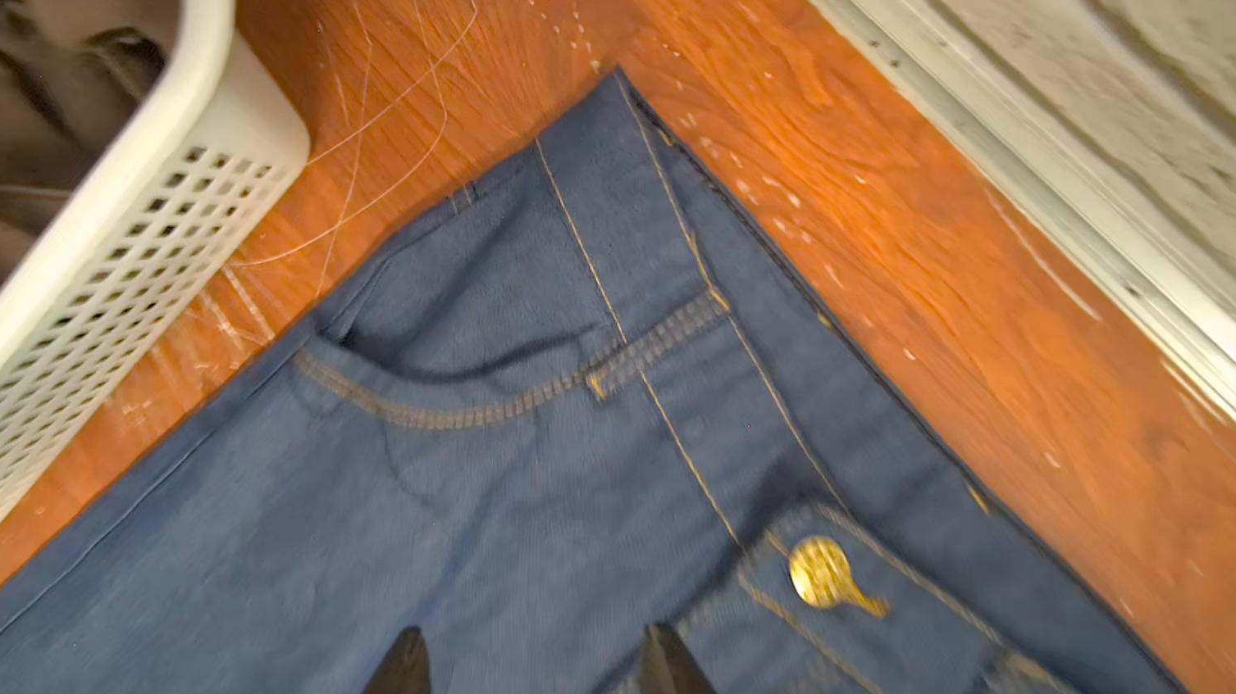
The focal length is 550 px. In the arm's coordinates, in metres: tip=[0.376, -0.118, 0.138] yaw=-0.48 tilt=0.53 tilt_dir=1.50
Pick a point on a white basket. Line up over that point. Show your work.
White basket: pixel (203, 161)
Going straight down, the gripper lands at: (605, 483)
Gap right in the image ≈ -0.126 m
Gap up in the image ≈ 0.108 m
Image right, in the arm's axes = (cos(yaw), sin(yaw)) = (cos(-0.48), sin(-0.48)) = (0.887, -0.462)
Image up, in the arm's axes = (-sin(yaw), cos(yaw)) = (0.462, 0.887)
Move = gap right · image right + gap up · image up = -0.126 · (0.887, -0.462) + 0.108 · (0.462, 0.887) = (-0.062, 0.154) m
Goal = tip + move = (0.376, -0.118) + (-0.062, 0.154) = (0.314, 0.036) m
Distance to move = √((-0.062)² + 0.154²) = 0.166 m
Already lined up (within 0.02 m)? 0.166 ≥ 0.02, so no
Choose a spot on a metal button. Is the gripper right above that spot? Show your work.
Metal button: pixel (822, 568)
Going straight down, the gripper lands at: (605, 483)
Gap right in the image ≈ 0.078 m
Gap up in the image ≈ -0.025 m
Image right, in the arm's axes = (cos(yaw), sin(yaw)) = (cos(-0.48), sin(-0.48)) = (0.887, -0.462)
Image up, in the arm's axes = (-sin(yaw), cos(yaw)) = (0.462, 0.887)
Move = gap right · image right + gap up · image up = 0.078 · (0.887, -0.462) + (-0.025) · (0.462, 0.887) = (0.058, -0.058) m
Goal = tip + move = (0.376, -0.118) + (0.058, -0.058) = (0.434, -0.176) m
Distance to move = √(0.058² + (-0.058)²) = 0.082 m
Lined up (within 0.02 m)? 0.082 ≥ 0.02, so no
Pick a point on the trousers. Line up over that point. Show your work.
Trousers: pixel (570, 434)
Going straight down, the gripper lands at: (605, 483)
Gap right in the image ≈ -0.015 m
Gap up in the image ≈ 0.017 m
Image right, in the arm's axes = (cos(yaw), sin(yaw)) = (cos(-0.48), sin(-0.48)) = (0.887, -0.462)
Image up, in the arm's axes = (-sin(yaw), cos(yaw)) = (0.462, 0.887)
Move = gap right · image right + gap up · image up = -0.015 · (0.887, -0.462) + 0.017 · (0.462, 0.887) = (-0.005, 0.022) m
Goal = tip + move = (0.376, -0.118) + (-0.005, 0.022) = (0.371, -0.096) m
Distance to move = √((-0.005)² + 0.022²) = 0.023 m
Already lined up (within 0.02 m)? 0.023 ≥ 0.02, so no
